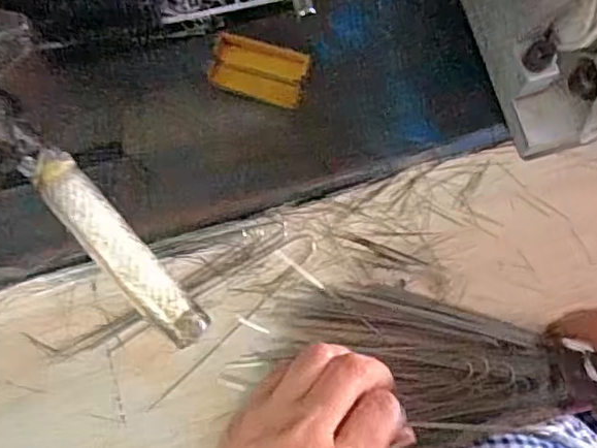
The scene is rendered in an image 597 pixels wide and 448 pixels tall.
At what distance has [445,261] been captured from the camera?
36.2 cm

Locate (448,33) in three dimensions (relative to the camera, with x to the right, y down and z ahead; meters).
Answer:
(0.080, -0.102, 0.324)

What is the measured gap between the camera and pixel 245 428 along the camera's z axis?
0.950 ft

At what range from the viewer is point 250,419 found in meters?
0.293

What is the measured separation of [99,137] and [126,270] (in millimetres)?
144

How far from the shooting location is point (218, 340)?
1.171 feet

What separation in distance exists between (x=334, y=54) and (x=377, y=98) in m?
0.036

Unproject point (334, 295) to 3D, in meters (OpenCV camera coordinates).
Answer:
(0.021, 0.042, 0.353)

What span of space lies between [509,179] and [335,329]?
0.461 feet

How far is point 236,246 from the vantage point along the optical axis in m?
0.367

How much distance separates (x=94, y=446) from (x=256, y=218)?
0.163 metres

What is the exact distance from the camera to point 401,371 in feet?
1.127

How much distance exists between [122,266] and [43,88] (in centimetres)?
15.4

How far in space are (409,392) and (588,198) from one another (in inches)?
6.26

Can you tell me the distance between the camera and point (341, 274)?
1.186 ft

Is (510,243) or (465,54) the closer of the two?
(465,54)

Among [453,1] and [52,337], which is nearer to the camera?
[453,1]

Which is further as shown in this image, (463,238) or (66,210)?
(463,238)

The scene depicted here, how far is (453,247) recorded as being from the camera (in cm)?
36.3

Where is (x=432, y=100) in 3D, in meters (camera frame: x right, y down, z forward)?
(0.073, -0.067, 0.329)

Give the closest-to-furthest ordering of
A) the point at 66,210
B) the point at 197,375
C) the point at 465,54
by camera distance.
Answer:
the point at 66,210
the point at 465,54
the point at 197,375

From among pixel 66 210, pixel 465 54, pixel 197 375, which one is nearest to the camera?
pixel 66 210

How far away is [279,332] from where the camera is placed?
1.157 ft
